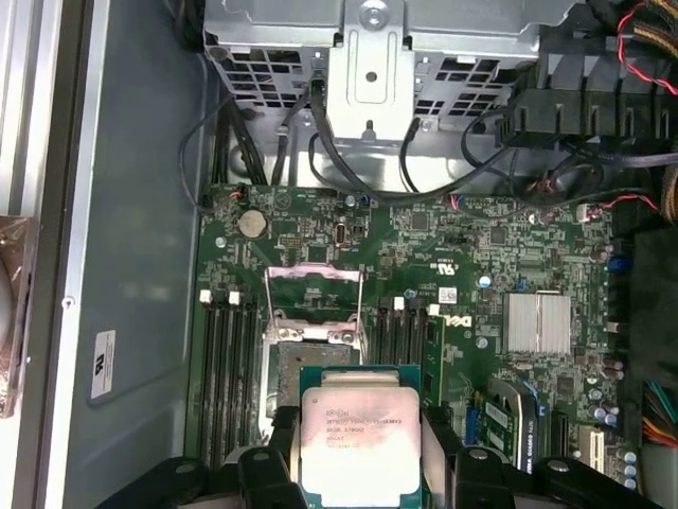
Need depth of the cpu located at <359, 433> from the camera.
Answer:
14.7 cm
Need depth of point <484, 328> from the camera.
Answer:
30.5 cm
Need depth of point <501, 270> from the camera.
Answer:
30.7 cm
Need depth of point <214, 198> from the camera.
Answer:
31.5 cm
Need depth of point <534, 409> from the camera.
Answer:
23.5 cm
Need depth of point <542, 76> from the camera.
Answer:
23.7 cm
